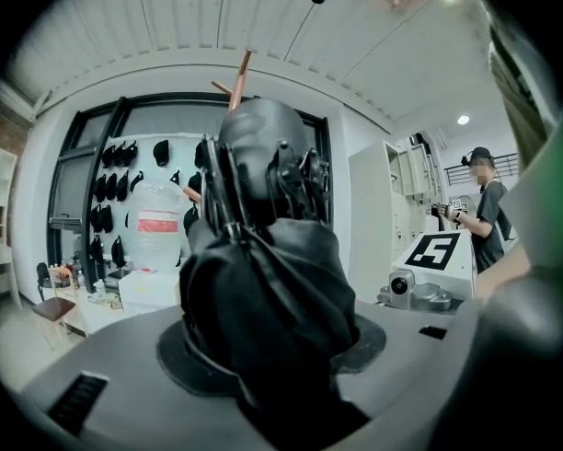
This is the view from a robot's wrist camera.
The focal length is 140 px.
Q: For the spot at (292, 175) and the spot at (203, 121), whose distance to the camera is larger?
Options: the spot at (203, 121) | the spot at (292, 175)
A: the spot at (203, 121)
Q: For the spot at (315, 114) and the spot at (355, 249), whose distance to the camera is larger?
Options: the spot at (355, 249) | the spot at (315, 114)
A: the spot at (315, 114)
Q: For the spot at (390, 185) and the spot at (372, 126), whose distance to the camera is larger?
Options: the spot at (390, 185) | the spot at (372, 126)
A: the spot at (372, 126)
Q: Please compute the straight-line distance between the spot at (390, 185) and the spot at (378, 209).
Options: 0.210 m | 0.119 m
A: 0.210 m
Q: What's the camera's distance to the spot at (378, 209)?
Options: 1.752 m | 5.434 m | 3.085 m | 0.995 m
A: 0.995 m
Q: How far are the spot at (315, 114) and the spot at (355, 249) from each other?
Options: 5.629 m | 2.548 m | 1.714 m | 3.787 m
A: 1.714 m
